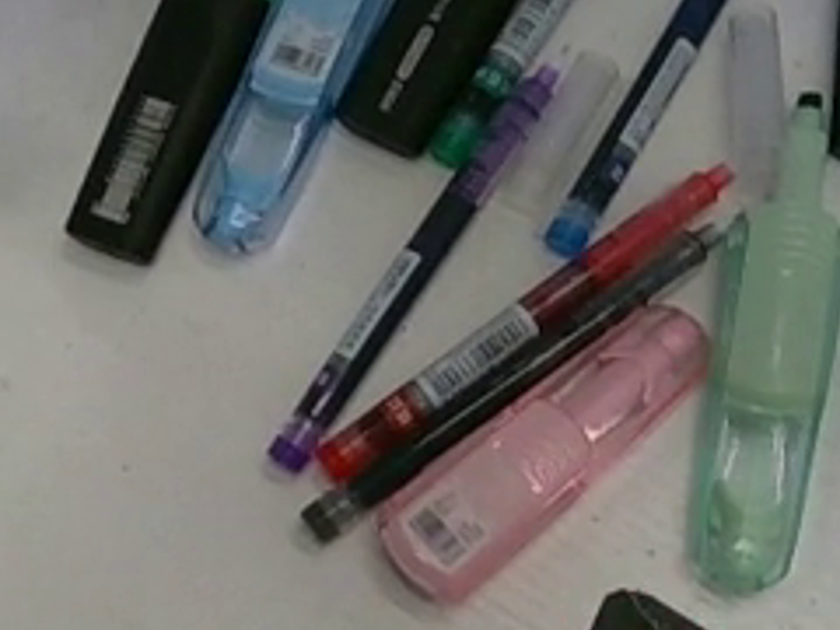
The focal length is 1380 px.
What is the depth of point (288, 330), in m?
0.33
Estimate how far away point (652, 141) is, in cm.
32.3
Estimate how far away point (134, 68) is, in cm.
34.1
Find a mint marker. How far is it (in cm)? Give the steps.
Position in the image: (768, 362)
Edge pixels: (735, 596), (812, 94)
Size in the image = sqrt((812 - 735)^2 + (596 - 94)^2) = 508 px
True size: about 11.7 cm
Depth = focal length * true size / size in the image = 1380 * 11.7 / 508 = 31.8 cm
